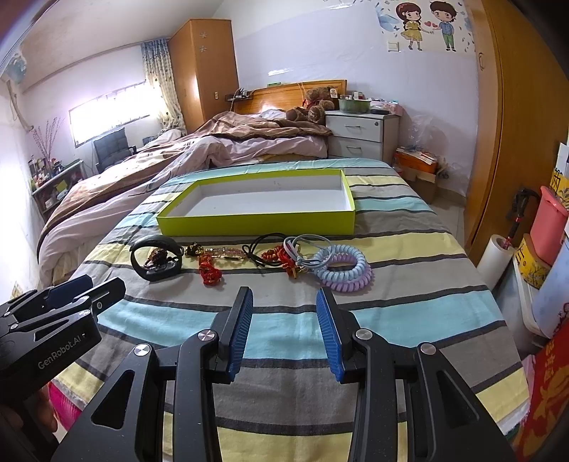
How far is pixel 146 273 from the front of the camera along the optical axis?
0.222 metres

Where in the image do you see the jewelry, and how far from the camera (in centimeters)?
[249,256], 24.0 centimeters

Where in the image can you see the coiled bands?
(343, 268)

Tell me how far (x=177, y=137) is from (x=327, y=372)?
290.7 centimetres

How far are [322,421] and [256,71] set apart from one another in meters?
2.738

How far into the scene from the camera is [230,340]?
7.6 centimetres

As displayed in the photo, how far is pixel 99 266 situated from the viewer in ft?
0.811

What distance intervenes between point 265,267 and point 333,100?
158.8 cm

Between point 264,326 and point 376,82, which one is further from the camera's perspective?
point 376,82

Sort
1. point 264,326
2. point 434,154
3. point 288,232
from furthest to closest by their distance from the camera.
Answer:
point 434,154 → point 288,232 → point 264,326

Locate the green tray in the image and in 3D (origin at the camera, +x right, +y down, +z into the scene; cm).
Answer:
(256, 224), at (-3.2, -1.7, 26.3)

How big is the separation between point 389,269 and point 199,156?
849mm

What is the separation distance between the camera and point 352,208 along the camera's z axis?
0.254 meters

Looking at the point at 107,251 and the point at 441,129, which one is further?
the point at 441,129

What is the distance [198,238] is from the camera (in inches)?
11.23

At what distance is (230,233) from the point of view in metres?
0.278

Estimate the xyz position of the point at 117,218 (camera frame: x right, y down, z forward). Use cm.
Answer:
(-57.1, -6.8, 59.7)

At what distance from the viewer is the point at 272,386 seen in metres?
0.124

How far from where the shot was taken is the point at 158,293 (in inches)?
8.19

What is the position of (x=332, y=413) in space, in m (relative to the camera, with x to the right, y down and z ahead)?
(0.031, 0.110, 0.103)
